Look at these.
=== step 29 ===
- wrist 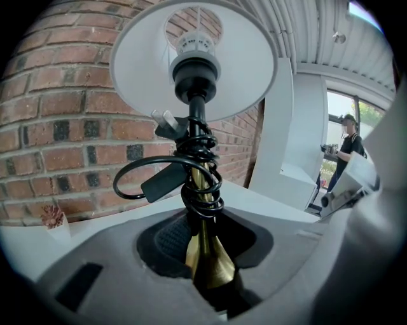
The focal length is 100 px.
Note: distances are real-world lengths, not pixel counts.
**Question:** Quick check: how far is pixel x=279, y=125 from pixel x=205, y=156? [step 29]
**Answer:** 0.957 m

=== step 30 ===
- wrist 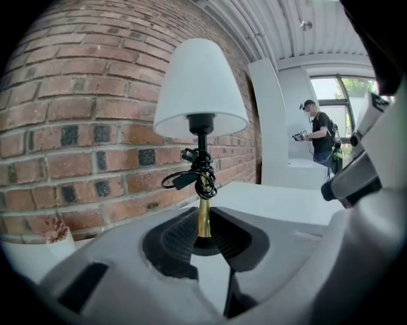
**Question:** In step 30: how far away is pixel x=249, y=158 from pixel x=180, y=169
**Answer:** 0.671 m

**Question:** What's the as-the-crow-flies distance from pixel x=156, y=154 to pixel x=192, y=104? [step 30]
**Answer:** 0.182 m

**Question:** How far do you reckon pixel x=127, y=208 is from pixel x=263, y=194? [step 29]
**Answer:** 1.057 m

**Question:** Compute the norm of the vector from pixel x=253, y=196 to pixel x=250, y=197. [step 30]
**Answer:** 0.014 m

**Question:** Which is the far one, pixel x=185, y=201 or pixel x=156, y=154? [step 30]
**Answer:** pixel x=185, y=201

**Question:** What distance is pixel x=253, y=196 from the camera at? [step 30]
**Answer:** 0.338 m

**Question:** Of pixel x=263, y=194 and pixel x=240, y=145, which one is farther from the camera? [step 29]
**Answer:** pixel x=263, y=194

